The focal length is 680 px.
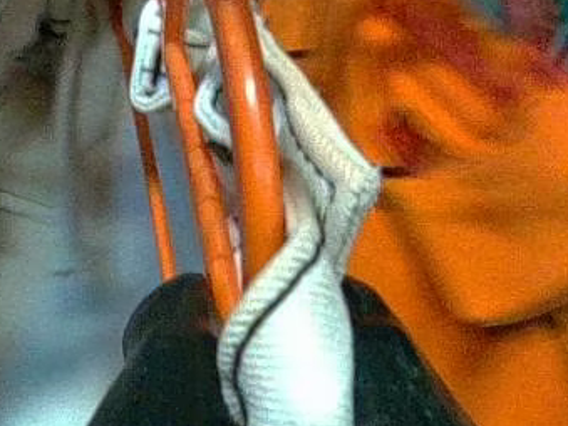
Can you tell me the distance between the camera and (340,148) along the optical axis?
0.234 ft

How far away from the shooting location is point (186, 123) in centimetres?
9.9

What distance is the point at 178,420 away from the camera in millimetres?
61

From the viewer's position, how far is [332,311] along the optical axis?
6.7 cm

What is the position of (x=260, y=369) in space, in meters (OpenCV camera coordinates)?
(-0.002, 0.015, 0.064)

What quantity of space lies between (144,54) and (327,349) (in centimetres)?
7.0

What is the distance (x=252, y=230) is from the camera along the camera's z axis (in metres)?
0.07

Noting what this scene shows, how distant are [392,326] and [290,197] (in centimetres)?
1.7

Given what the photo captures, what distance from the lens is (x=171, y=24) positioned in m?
0.11

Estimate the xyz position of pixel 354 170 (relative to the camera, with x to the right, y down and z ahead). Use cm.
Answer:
(0.7, -0.4, 6.9)

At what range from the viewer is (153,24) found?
0.11 metres

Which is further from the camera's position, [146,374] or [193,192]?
[193,192]

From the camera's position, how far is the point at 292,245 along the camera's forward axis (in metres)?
0.07
